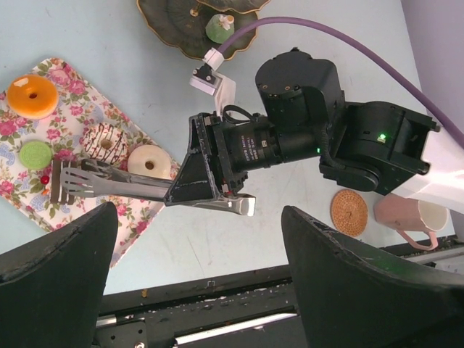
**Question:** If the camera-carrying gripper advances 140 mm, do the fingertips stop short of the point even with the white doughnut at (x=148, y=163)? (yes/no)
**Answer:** Yes.

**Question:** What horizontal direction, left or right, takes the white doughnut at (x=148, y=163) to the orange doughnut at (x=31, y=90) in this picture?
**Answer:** Left.

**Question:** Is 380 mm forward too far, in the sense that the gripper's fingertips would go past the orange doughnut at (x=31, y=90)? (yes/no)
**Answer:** Yes.

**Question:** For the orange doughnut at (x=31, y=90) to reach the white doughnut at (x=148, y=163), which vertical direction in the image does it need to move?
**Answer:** Down.

